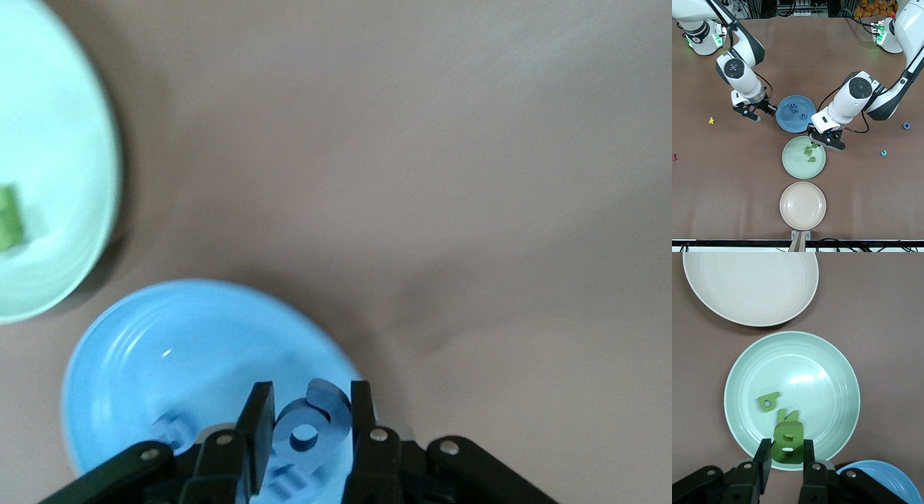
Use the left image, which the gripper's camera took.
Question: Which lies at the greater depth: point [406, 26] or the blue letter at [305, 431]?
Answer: Point [406, 26] is farther.

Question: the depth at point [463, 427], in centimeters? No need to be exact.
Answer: Roughly 24 cm.

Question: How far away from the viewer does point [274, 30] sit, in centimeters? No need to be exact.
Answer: Somewhere near 21 cm.

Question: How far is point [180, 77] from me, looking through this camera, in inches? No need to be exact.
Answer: 9 in.

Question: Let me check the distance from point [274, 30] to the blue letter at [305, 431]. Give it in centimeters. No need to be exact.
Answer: Looks like 20 cm.

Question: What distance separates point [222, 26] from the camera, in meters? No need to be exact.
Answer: It's about 0.22 m away.

